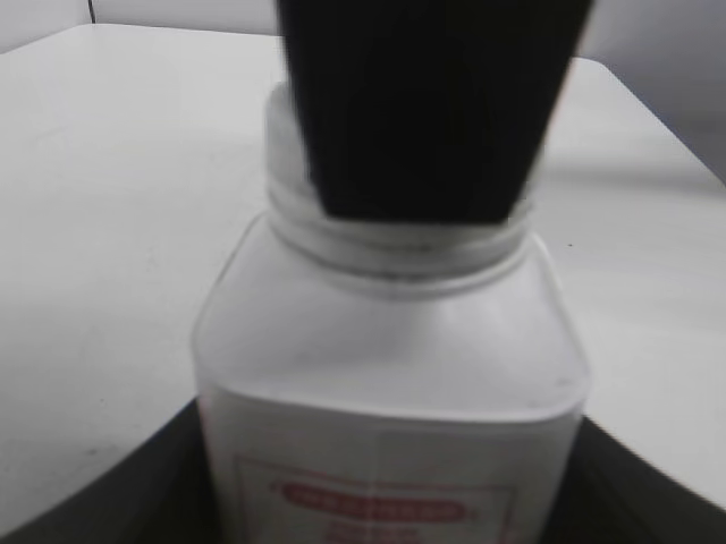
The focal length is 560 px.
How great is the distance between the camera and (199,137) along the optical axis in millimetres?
397

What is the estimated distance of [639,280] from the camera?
0.886 feet

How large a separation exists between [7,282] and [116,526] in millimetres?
215

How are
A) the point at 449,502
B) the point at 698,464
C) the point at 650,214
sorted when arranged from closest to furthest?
the point at 449,502 → the point at 698,464 → the point at 650,214

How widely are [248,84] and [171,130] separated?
125mm

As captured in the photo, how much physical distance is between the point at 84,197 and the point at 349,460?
0.29m

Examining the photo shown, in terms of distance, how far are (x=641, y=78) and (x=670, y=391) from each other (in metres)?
0.56

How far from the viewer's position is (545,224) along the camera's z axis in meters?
0.31

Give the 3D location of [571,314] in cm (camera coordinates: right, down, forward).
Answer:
(8.8, 2.6, 23.6)

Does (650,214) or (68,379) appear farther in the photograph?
(650,214)

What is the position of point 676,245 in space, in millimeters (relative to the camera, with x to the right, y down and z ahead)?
(167, -4, 299)

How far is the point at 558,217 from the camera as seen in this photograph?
321mm

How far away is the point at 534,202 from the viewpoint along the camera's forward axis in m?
0.32

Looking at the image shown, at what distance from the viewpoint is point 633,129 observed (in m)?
0.45

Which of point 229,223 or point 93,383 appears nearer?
point 93,383

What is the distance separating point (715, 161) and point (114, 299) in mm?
711

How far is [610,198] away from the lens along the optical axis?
1.125 ft

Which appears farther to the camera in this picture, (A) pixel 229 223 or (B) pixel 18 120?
(B) pixel 18 120

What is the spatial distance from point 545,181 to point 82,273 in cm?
27.1

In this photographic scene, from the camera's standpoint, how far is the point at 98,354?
21.0cm

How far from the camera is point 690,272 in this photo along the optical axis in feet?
0.91

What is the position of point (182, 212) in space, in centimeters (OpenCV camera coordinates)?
(-9.9, -2.2, 30.4)

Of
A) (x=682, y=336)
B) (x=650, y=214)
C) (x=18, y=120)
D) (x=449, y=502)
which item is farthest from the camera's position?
(x=18, y=120)
